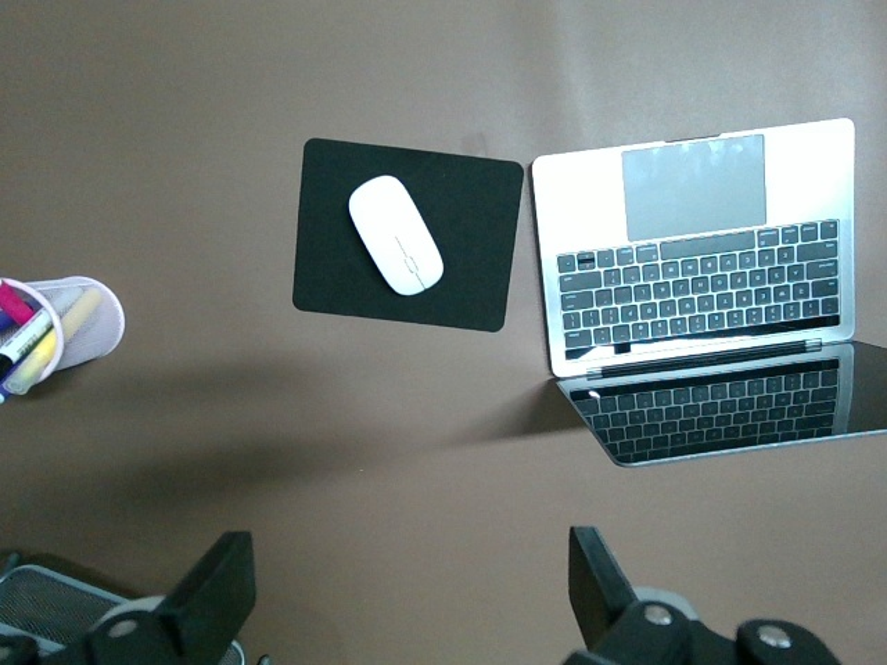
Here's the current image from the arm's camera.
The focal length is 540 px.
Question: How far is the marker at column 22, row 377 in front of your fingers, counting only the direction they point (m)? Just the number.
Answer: 0.240

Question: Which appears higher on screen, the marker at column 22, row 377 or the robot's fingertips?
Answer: the marker at column 22, row 377

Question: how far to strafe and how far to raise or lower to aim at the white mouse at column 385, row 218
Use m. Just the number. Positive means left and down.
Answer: 0.047, -0.143

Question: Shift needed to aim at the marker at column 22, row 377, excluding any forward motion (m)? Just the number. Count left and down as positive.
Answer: 0.312, -0.012

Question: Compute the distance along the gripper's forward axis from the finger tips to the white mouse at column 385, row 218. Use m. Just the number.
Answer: 0.339

